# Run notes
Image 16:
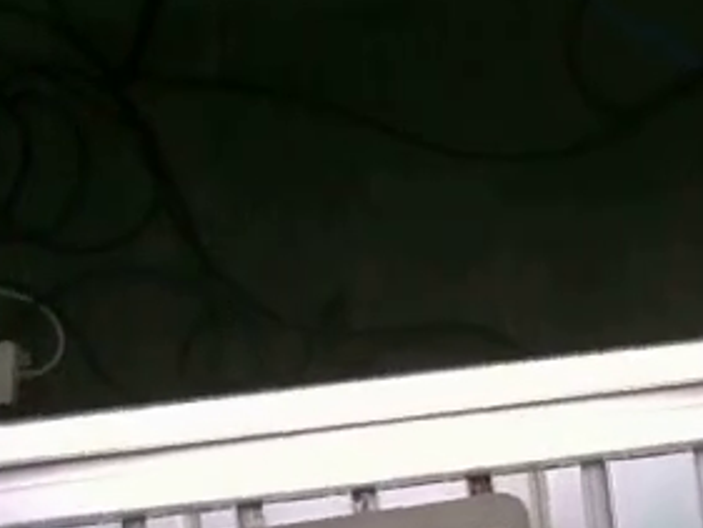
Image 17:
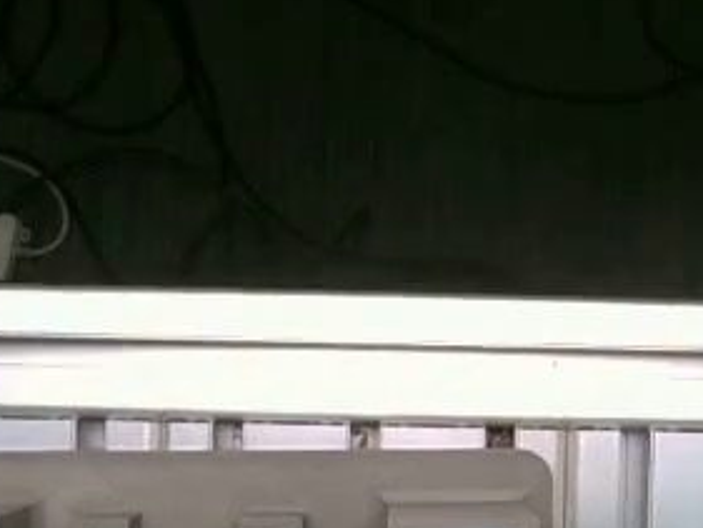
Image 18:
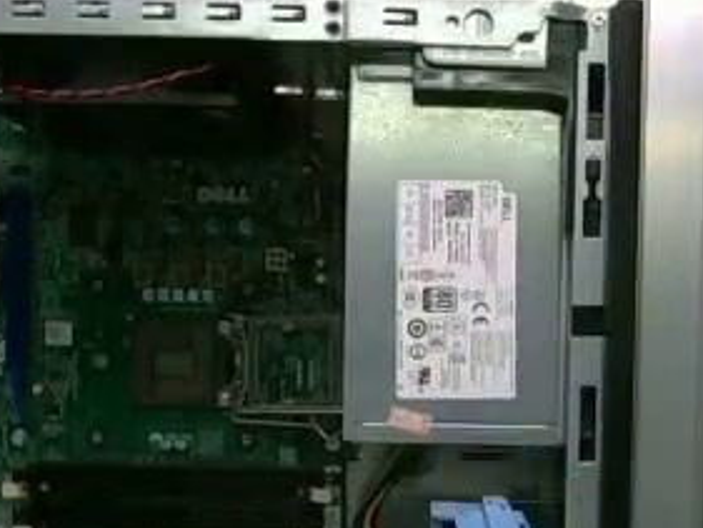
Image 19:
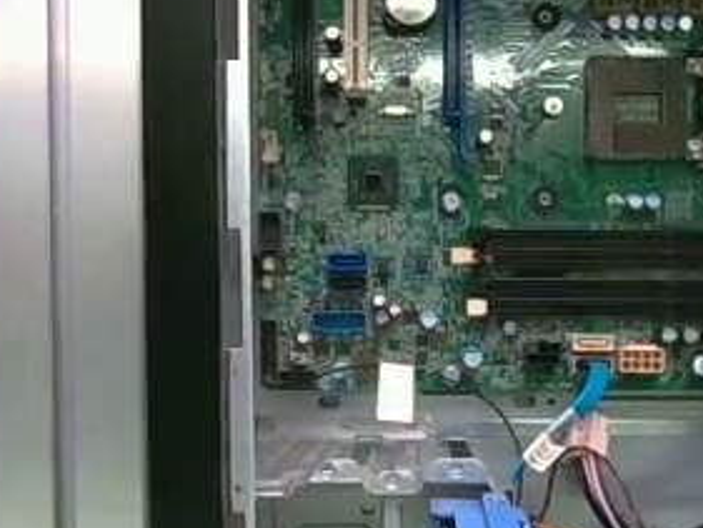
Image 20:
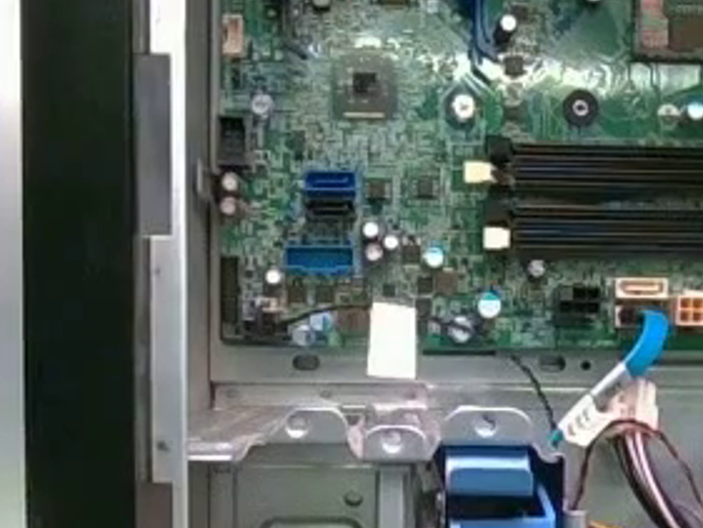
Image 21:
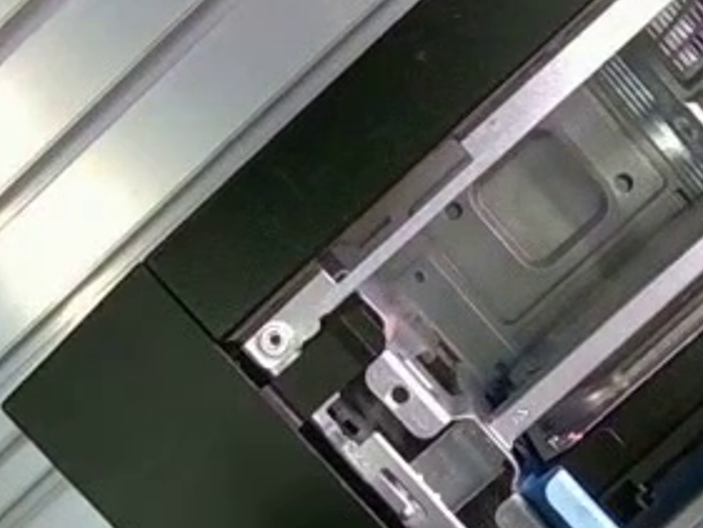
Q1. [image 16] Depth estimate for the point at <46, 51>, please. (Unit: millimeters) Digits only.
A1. 1226

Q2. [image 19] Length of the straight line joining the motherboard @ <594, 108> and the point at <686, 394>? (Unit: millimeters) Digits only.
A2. 126

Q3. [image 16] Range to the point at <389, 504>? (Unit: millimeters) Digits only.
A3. 328

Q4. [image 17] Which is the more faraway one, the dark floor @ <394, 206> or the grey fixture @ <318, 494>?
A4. dark floor

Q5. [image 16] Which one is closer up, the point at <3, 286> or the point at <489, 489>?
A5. point at <489, 489>

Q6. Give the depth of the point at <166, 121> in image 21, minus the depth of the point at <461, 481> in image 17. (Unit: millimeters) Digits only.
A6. 74

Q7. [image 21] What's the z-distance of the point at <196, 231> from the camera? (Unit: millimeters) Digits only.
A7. 167

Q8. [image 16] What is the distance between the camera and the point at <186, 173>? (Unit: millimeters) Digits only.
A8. 1193

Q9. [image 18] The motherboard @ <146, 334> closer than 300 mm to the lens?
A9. no

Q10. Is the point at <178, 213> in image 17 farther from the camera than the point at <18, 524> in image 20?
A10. yes

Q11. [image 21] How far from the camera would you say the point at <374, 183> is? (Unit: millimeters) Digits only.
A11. 164

